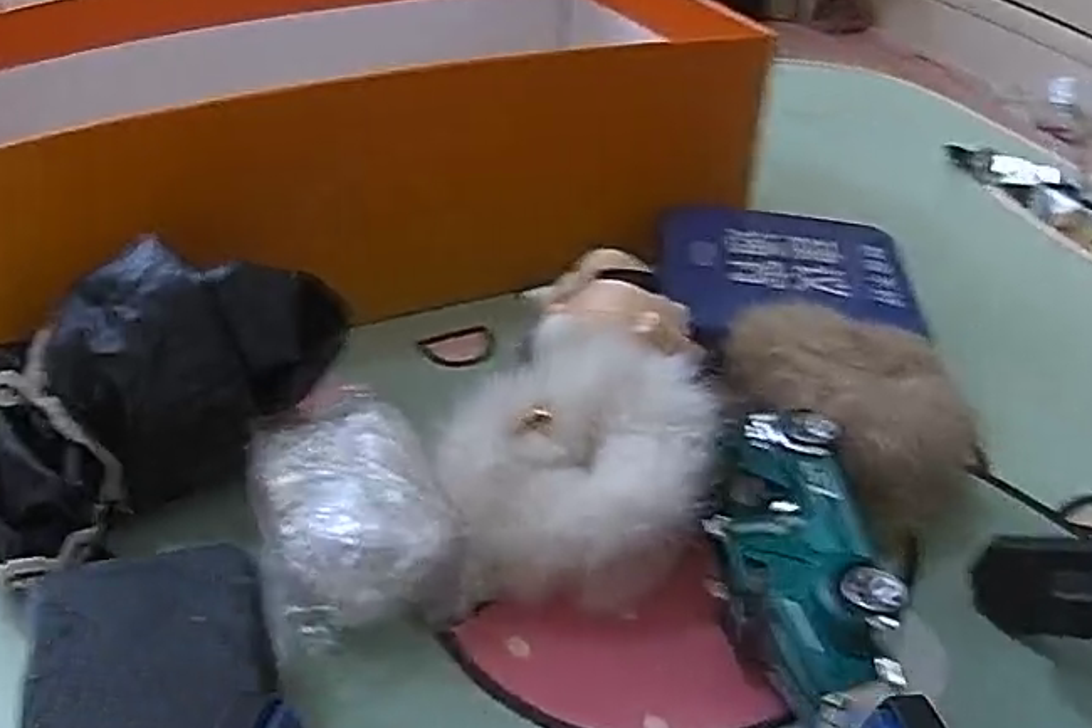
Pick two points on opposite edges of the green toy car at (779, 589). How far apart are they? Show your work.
Actual size ≈ 2.7 cm
Edges: (726, 613), (871, 551)
Size in pixels = √((871 - 726)² + (613 - 551)²) = 158 px
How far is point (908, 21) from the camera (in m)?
1.13
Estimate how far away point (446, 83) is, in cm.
22.2
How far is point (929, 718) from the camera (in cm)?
10.8
